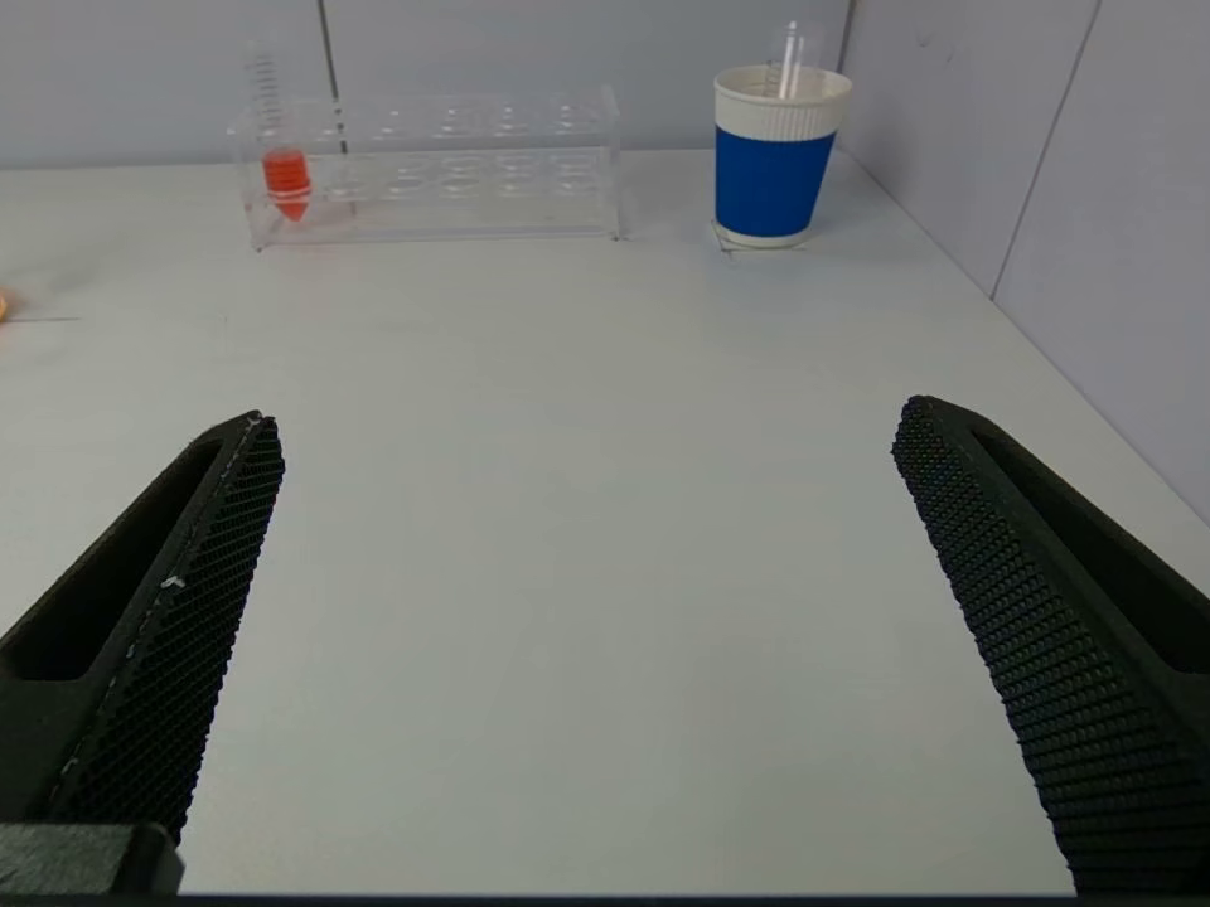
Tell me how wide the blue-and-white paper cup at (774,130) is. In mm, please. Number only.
63
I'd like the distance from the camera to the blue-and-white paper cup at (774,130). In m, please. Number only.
0.453
